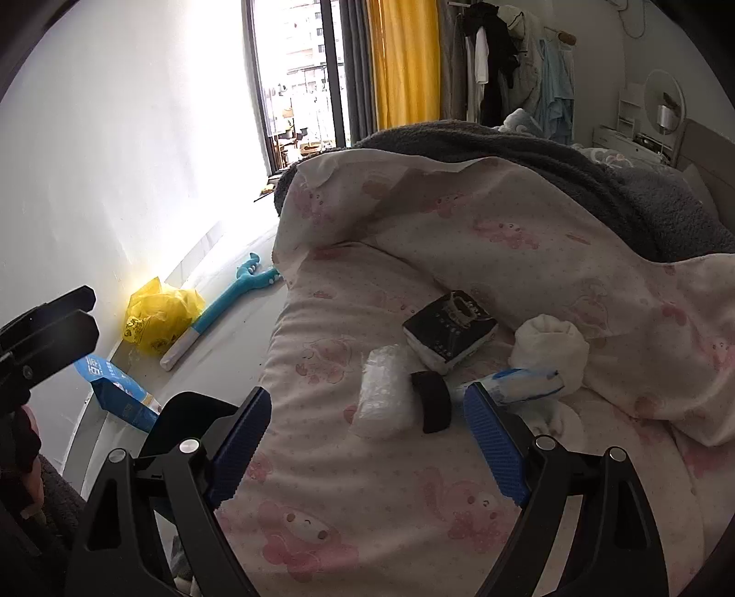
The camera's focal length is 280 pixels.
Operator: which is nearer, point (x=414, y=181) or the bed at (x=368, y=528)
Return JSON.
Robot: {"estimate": "bed at (x=368, y=528)"}
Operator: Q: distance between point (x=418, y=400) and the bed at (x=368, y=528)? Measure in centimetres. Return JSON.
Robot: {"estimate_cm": 9.5}
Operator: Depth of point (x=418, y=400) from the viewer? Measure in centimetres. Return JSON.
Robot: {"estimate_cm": 18.7}
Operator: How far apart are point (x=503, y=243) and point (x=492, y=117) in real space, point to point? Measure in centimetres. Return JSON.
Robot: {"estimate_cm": 165.3}
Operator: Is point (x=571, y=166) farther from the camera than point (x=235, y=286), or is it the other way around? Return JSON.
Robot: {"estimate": "point (x=235, y=286)"}
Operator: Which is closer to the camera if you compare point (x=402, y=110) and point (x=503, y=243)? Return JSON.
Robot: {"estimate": "point (x=503, y=243)"}
